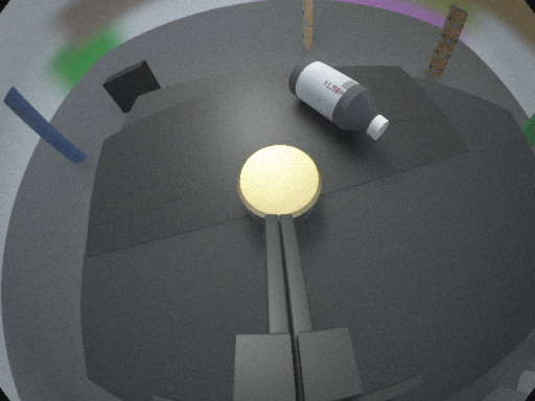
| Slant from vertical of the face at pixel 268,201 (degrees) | 90° |
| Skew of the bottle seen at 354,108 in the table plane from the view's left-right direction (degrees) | 53° |
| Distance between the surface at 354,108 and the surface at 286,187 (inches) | 4.9 inches |
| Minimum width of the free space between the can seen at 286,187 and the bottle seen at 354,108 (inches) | 2.6 inches |
